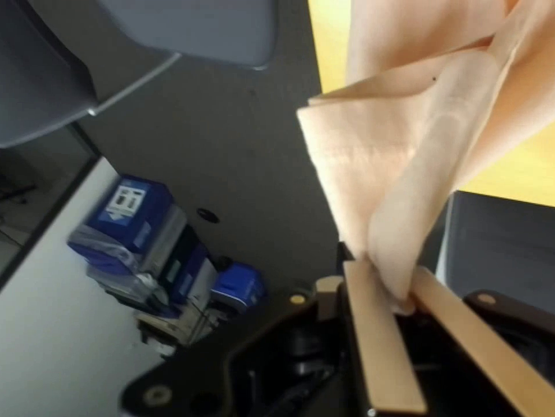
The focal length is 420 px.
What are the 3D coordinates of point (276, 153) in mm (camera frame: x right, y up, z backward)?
(-5, 356, -2734)

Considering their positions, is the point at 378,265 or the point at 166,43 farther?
the point at 166,43

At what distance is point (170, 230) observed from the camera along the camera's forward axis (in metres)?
4.18

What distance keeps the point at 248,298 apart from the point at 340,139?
15.118 ft

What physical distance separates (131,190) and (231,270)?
4.824ft

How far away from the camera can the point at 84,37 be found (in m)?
2.57

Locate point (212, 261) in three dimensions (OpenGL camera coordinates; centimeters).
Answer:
(-76.8, -62.7, -502.8)

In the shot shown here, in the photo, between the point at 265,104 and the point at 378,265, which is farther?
the point at 265,104

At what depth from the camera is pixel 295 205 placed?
317.3 cm

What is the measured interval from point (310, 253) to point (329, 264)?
0.20m

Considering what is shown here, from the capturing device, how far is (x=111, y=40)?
249.3cm

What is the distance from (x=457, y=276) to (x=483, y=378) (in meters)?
0.74

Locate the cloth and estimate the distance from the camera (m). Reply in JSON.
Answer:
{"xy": [359, 157], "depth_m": 0.150}

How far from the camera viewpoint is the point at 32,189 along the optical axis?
5282 millimetres

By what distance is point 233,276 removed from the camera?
15.669 feet

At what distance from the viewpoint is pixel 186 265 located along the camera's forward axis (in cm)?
452.1

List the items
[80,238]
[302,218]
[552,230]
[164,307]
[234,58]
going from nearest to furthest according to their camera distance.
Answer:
[552,230] < [234,58] < [302,218] < [80,238] < [164,307]

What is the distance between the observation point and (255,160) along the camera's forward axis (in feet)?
9.58
